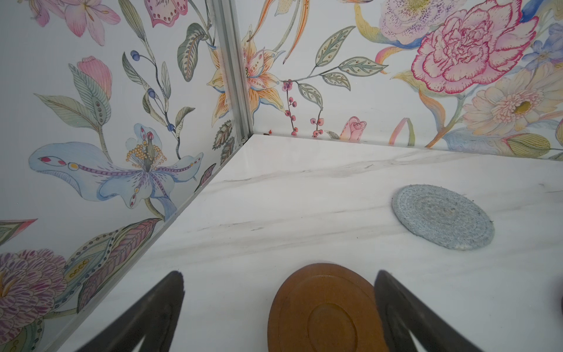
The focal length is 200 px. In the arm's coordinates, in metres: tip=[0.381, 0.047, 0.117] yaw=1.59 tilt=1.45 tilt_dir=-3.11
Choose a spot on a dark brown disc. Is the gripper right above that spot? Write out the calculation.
Dark brown disc: pixel (323, 307)
Going straight down, the gripper lands: below the image
Gap right in the image ≈ 0.035 m
Gap up in the image ≈ 0.035 m
Image right, in the arm's axes = (cos(yaw), sin(yaw)) = (cos(1.59), sin(1.59)) = (-0.019, 1.000)
Image up, in the arm's axes = (-sin(yaw), cos(yaw)) = (-1.000, -0.019)
Move = gap right × image right + gap up × image up = 0.035 × (-0.019, 1.000) + 0.035 × (-1.000, -0.019) = (-0.036, 0.034) m
New position = tip + move = (0.381, 0.047) + (-0.036, 0.034) = (0.345, 0.081) m
Length of the move = √((-0.036)² + 0.034²) = 0.050 m
Lined up (within 0.02 m)? 0.050 ≥ 0.02, so no
